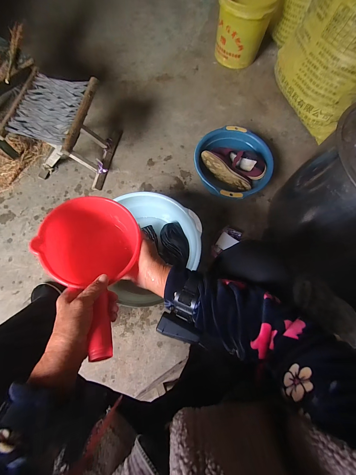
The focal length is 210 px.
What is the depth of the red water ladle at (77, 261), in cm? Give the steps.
Edge pixels: (89, 196), (89, 361)
Real size ≈ 30.3 cm
Apparent size = 361 - 196 = 165 px
Depth = focal length × real size / apparent size = 210 × 30.3 / 165 = 38.6 cm
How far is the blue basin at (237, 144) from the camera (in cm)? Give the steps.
Edge pixels: (194, 162), (273, 162)
Real size ≈ 32.6 cm
Apparent size = 273 - 194 = 79 px
Depth = focal length × real size / apparent size = 210 × 32.6 / 79 = 86.7 cm
